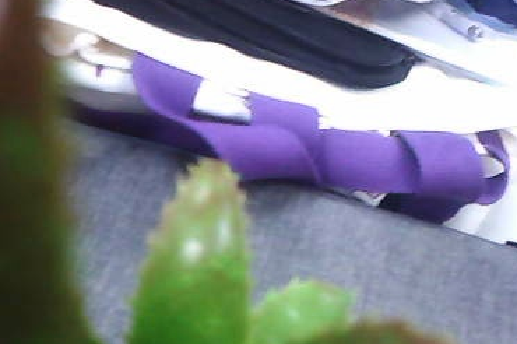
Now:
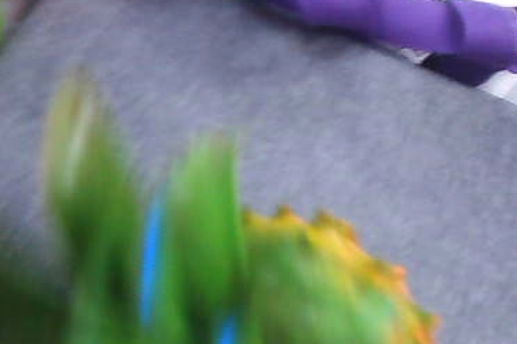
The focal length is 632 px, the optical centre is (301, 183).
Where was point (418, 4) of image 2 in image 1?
[365, 144]
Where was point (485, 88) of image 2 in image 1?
[453, 225]
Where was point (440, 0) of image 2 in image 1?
[391, 135]
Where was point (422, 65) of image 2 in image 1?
[379, 206]
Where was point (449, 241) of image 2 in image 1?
out of view
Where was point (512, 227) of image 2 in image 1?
out of view
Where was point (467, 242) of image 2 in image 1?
out of view
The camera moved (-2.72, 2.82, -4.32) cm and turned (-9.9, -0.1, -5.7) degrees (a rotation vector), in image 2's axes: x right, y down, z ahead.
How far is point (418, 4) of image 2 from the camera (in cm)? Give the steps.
Match in image 1: (365, 144)
Lens distortion: small
Without the rotation = (365, 144) rotated by (9.9, 0.1, 5.7) degrees = (377, 39)
Shift in x = 377 - 418 = -41 px
Pixels from centre = 377 - 301 = 76 px
Depth = (focal length * move right - pixels from centre * move ahead) / shift = (632 * (-2.72) - 76 * (-4.32)) / (-41) = (-1719.04 - (-328.32)) / (-41) = -1390.72 / (-41) = 33.9 cm
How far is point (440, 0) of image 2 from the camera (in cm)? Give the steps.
Match in image 1: (391, 135)
Lens distortion: small
Without the rotation = (391, 135) rotated by (9.9, 0.1, 5.7) degrees = (405, 32)
Shift in x = 405 - 440 = -35 px
Pixels from centre = 405 - 301 = 104 px
Depth = (focal length * move right - pixels from centre * move ahead) / shift = (632 * (-2.72) - 104 * (-4.32)) / (-35) = (-1719.04 - (-449.28)) / (-35) = -1269.76 / (-35) = 36.3 cm
